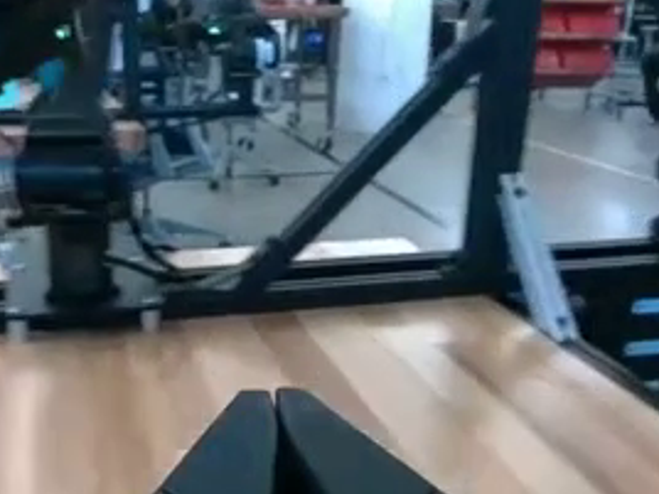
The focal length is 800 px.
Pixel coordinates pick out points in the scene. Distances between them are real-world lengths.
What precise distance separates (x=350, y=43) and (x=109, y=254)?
166.14 inches

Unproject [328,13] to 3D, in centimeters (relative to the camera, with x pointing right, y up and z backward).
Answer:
(-2.7, 127.3, -447.7)

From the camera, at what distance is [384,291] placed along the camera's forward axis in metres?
0.731

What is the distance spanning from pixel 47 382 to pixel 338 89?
4379 millimetres

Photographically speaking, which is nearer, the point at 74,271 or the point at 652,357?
the point at 74,271

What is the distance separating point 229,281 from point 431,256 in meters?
0.205

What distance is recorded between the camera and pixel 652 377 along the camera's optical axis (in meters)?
0.824

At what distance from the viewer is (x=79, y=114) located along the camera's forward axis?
23.57 inches

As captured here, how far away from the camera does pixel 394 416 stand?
0.531m

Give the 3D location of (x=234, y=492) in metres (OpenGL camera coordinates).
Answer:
(-0.009, -0.023, -0.071)

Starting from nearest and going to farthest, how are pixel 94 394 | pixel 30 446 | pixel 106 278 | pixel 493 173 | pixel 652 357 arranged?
pixel 30 446 < pixel 94 394 < pixel 106 278 < pixel 493 173 < pixel 652 357

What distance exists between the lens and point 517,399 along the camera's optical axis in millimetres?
566

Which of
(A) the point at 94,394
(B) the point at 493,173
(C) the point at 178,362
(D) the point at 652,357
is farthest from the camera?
(D) the point at 652,357

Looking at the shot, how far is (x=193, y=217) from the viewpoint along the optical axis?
3304 mm

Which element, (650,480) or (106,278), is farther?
(106,278)

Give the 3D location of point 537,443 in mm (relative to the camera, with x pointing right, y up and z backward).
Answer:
(125, -122, -509)

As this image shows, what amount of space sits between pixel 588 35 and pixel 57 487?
4.958 m

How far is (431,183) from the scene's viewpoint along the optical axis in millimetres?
3962

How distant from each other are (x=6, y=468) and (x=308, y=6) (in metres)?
4.281

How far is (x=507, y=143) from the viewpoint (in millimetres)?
708

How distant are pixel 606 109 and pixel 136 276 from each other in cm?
513.4

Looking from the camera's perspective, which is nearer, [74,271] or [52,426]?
[52,426]

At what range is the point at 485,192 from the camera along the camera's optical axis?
723 millimetres
